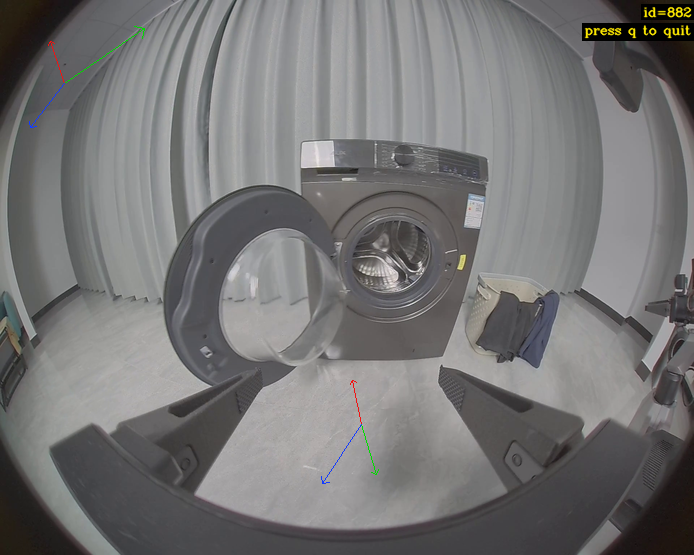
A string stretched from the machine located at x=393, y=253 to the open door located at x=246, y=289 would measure 740 mm.
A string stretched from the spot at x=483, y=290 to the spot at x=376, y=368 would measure 611 mm.
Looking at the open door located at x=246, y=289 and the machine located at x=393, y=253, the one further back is the machine.
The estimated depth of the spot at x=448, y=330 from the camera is 712 mm.
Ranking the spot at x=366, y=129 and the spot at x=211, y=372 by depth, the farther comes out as the spot at x=366, y=129.
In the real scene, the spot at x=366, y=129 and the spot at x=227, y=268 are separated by 1039 mm, point to point.
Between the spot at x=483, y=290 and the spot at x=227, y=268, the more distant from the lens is the spot at x=483, y=290.
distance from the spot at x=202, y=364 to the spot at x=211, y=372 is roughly 27 mm
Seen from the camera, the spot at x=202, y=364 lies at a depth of 249 mm.
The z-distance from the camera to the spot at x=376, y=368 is 764 mm.
